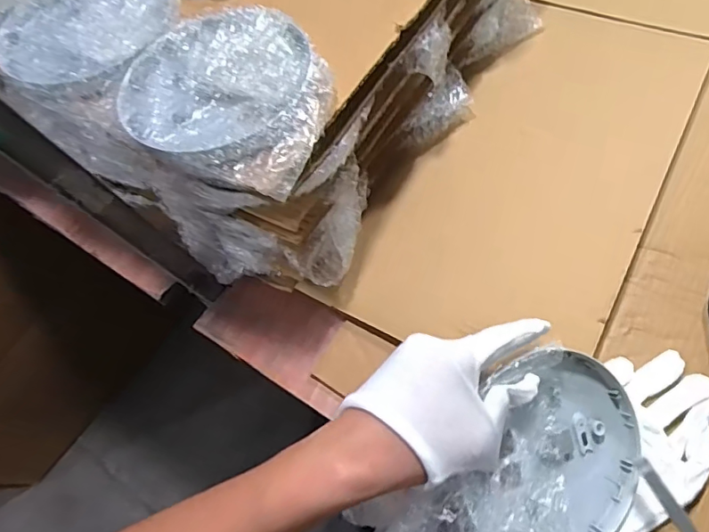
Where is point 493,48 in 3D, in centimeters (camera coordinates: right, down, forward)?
(14.7, -23.1, 50.7)

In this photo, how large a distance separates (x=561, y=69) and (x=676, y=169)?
15.9 cm

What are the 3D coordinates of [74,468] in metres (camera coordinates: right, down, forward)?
(-0.536, 0.393, 1.180)

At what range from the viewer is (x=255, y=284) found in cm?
48.8

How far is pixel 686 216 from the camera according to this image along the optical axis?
0.419 meters

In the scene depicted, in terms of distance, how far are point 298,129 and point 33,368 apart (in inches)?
33.72

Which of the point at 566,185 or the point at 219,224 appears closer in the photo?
the point at 219,224

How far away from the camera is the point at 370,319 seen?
0.458 meters

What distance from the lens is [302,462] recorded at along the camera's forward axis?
30.6 cm

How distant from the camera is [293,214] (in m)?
0.377

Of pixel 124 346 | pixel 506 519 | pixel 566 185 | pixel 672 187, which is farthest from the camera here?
pixel 124 346

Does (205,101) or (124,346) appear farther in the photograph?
(124,346)

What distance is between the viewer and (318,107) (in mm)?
346

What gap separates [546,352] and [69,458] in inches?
44.41

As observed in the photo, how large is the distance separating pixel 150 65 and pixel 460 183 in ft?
0.899

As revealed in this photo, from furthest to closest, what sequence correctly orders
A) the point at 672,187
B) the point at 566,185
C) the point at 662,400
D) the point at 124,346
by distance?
the point at 124,346 > the point at 566,185 > the point at 672,187 > the point at 662,400

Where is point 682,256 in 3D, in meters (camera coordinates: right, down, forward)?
(0.290, -0.008, 0.407)

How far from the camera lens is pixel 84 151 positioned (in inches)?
18.11

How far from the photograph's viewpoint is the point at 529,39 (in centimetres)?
51.8

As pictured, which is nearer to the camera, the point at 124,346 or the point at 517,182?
the point at 517,182

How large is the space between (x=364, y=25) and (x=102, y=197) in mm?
223

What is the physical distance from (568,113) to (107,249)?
46.7 centimetres

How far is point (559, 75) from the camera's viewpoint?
0.496 m
